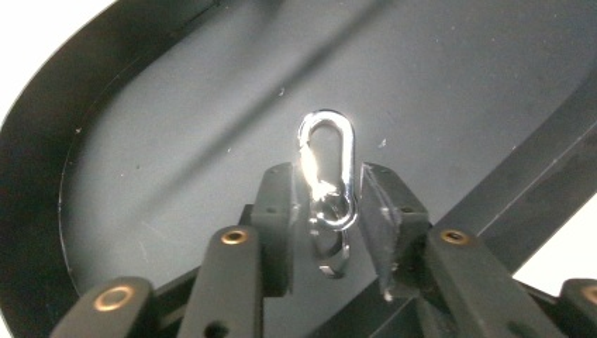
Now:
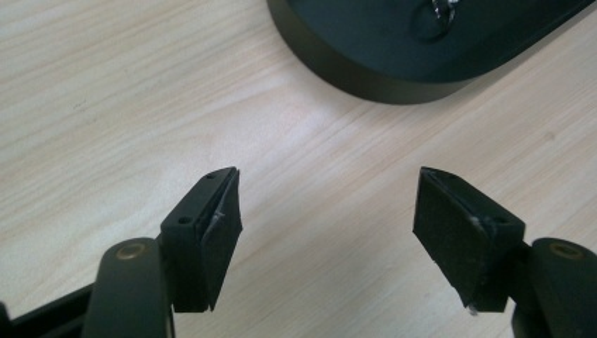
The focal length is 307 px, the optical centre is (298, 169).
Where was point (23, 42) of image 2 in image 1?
out of view
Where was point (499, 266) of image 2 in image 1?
on the gripper
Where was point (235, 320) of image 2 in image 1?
out of view
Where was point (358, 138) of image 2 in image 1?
out of view
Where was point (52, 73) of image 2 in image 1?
out of view
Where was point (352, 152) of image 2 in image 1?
out of view
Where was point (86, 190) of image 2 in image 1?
out of view
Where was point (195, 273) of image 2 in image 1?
on the gripper
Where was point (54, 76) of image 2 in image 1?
out of view
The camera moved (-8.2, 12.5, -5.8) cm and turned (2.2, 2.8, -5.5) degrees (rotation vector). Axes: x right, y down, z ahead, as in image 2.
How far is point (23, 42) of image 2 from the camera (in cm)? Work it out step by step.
Same point in image 1: out of view, so can't triangulate
Depth: about 15.2 cm
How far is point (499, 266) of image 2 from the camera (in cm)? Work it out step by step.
Same point in image 1: it moves with the camera, so can't triangulate
Depth: about 6.9 cm
